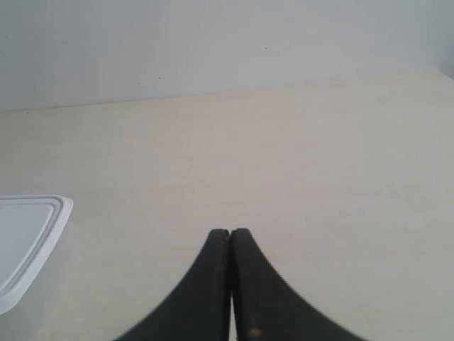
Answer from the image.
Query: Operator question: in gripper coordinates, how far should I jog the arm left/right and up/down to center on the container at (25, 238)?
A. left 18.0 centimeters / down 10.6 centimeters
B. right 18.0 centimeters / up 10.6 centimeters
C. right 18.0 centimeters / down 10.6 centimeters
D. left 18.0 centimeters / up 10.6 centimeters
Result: A
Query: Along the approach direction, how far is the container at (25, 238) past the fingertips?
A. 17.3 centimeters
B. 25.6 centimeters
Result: A
